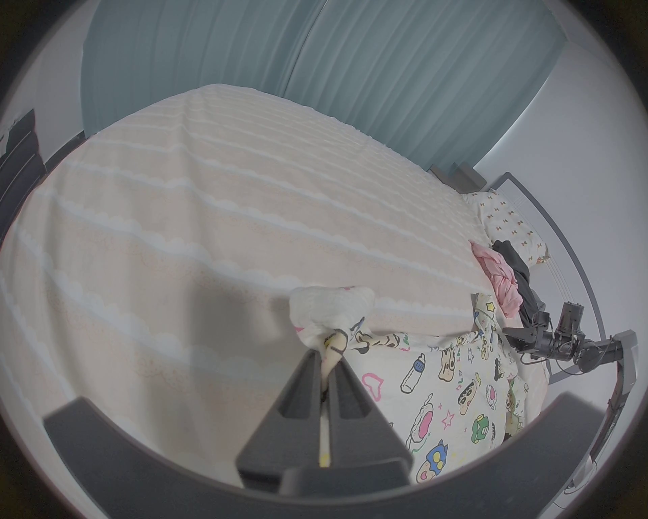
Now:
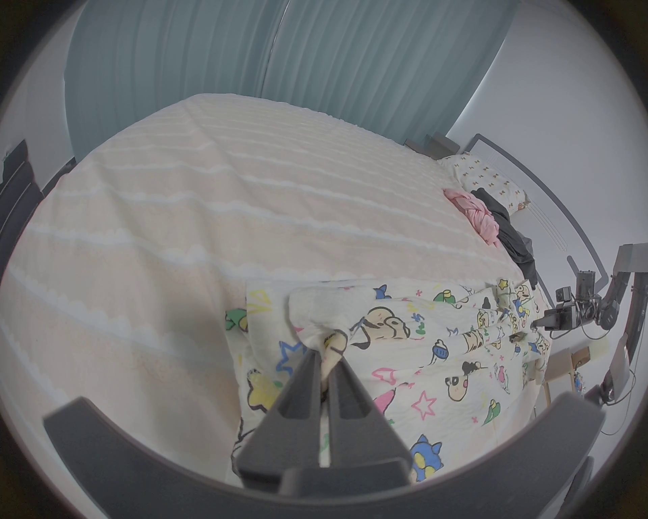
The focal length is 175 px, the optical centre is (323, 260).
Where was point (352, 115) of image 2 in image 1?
[380, 131]
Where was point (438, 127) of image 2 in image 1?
[467, 157]
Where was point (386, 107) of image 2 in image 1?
[417, 129]
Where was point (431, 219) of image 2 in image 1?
[462, 308]
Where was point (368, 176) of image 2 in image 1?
[400, 243]
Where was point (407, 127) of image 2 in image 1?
[435, 153]
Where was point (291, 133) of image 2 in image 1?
[309, 160]
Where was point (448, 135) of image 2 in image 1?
[475, 167]
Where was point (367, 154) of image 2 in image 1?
[398, 197]
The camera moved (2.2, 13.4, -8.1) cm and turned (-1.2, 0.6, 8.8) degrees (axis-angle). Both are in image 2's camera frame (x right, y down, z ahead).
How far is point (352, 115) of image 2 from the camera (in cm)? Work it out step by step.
In image 1: (380, 131)
Lens distortion: too large to triangulate
Estimated depth ≈ 102.6 cm
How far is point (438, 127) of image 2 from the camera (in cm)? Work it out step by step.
In image 1: (467, 157)
Lens distortion: too large to triangulate
Estimated depth ≈ 121.2 cm
